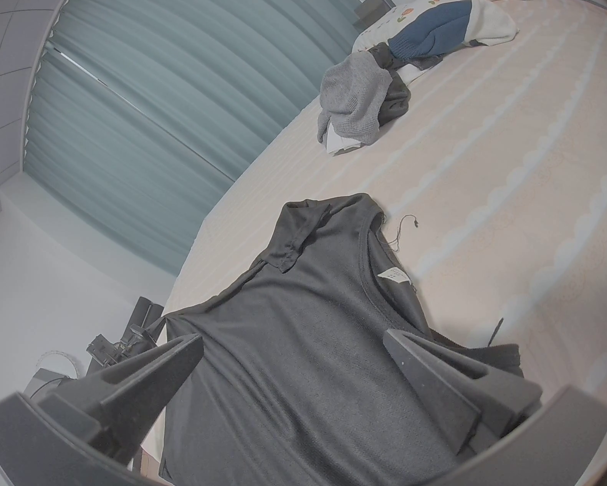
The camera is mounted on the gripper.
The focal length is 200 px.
Any idea how far point (234, 194) is from point (153, 289)? Answer in m. Round it. Reply in plain English.
Approximately 1.95 meters.
Please report the distance between the lens and point (300, 98). Answer in m. Round it. Reply in plain English.
1.22 meters or so.
Could you estimate how far point (358, 118) is from the camera? Answer in m. Round it. Reply in plain English.
About 0.29 meters from the camera.
